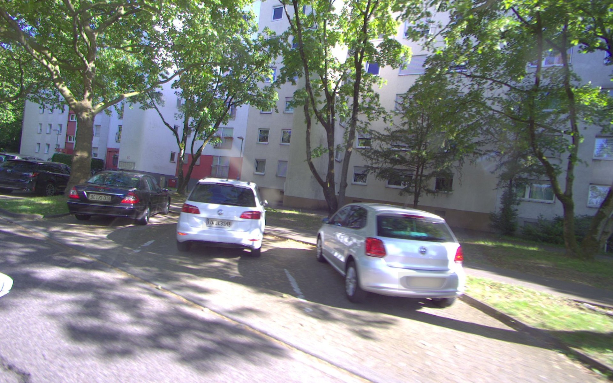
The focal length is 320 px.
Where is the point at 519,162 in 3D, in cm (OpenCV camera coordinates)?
(1194, -206, 1773)

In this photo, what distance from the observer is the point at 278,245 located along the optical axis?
852cm

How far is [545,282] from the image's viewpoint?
285 inches

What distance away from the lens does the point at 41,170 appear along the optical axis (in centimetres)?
1201

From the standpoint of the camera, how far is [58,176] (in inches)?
528

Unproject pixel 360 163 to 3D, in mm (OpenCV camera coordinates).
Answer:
(4135, -2814, 24927)

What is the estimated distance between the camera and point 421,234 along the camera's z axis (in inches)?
175

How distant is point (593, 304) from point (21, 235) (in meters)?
11.1

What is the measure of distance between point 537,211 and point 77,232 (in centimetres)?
2337

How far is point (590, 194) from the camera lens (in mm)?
18869

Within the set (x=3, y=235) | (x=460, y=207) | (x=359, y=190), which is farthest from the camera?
(x=359, y=190)

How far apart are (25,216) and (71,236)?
8.08 ft

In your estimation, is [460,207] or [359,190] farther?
[359,190]

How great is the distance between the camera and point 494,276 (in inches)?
287

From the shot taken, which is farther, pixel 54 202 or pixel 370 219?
pixel 54 202

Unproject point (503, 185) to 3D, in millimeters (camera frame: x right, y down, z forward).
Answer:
(12811, -919, 20631)

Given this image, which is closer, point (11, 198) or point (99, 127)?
point (11, 198)

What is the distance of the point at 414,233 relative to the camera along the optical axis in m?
4.46

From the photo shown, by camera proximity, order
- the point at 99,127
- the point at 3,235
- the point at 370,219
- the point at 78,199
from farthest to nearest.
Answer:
the point at 99,127 > the point at 78,199 > the point at 3,235 > the point at 370,219

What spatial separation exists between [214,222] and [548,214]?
2148 centimetres

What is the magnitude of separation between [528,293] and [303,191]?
1708cm

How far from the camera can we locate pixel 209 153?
3181 cm

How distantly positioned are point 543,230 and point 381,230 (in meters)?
17.3
